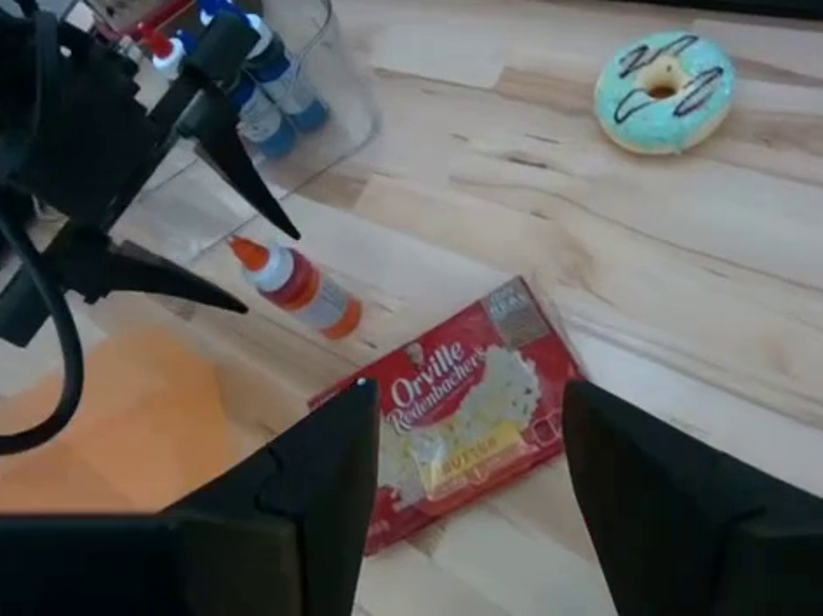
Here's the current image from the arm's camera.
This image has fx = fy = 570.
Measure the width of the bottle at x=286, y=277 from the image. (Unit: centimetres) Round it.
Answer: 3 centimetres
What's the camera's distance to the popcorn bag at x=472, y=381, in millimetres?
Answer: 340 millimetres
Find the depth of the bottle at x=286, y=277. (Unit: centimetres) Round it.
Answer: 33 centimetres
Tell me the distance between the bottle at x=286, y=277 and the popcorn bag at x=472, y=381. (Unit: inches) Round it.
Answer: 5 inches
